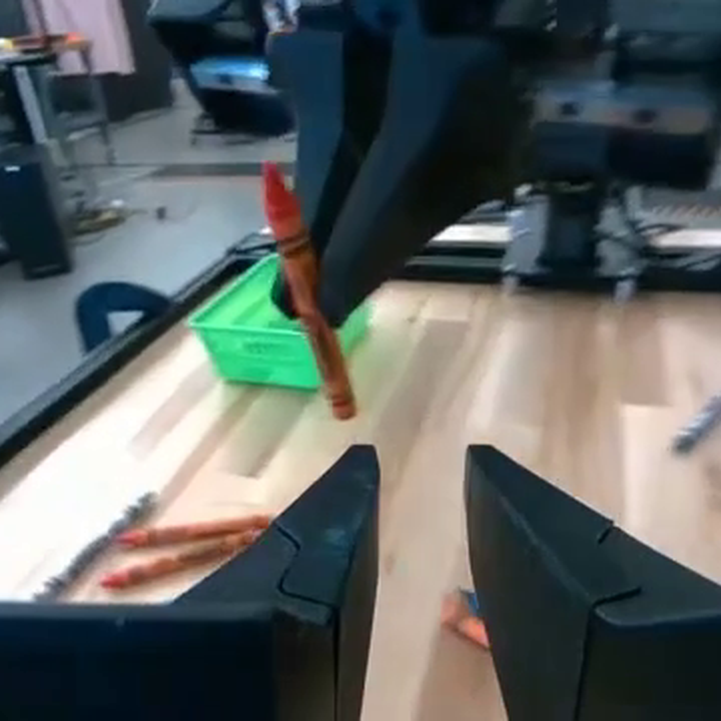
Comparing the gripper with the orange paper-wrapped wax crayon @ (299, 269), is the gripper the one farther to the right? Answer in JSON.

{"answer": true}

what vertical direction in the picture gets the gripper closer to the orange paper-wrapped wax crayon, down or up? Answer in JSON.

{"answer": "up"}

